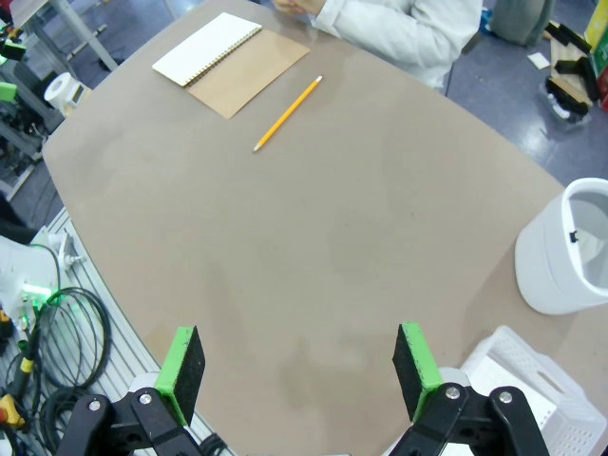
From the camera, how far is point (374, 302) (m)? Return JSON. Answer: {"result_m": 0.418}
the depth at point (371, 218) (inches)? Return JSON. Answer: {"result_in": 17.9}
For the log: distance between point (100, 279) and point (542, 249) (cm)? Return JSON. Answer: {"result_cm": 79.4}
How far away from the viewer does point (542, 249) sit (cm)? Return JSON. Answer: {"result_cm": 32.1}
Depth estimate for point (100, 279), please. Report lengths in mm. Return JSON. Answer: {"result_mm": 663}
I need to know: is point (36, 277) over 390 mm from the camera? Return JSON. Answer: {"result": true}
